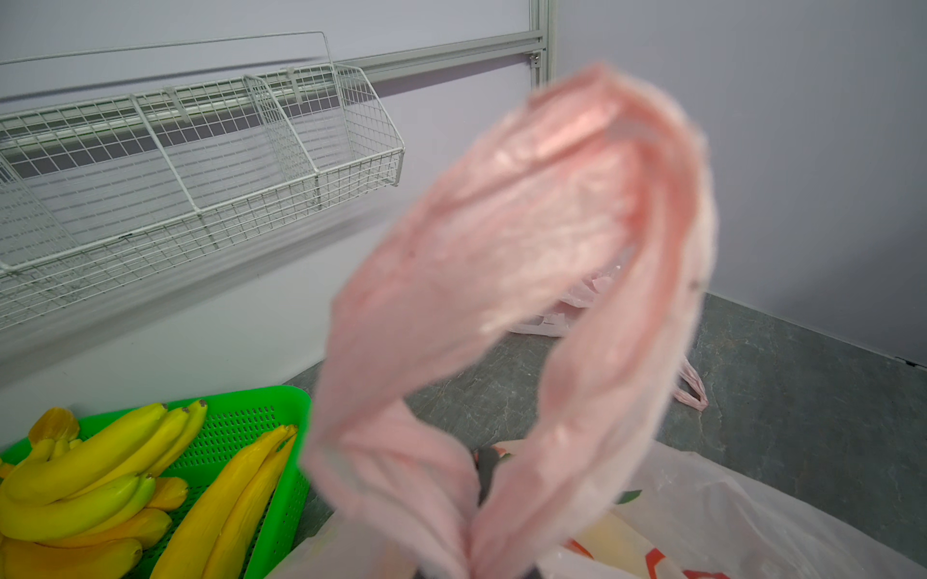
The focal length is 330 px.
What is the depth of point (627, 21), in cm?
57.1
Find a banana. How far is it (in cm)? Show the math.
Location: (98, 453)
Opposite edges: (82, 443), (99, 477)
Size in the image = sqrt((99 - 82)**2 + (477 - 443)**2) = 38 px
Actual size ~ 3.4 cm
Depth = focal length * actual size / size in the image = 330 * 3.4 / 38 = 29.5 cm
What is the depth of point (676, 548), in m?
0.293
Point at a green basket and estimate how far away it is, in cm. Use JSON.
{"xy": [249, 413], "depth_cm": 39.4}
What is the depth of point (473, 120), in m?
0.649
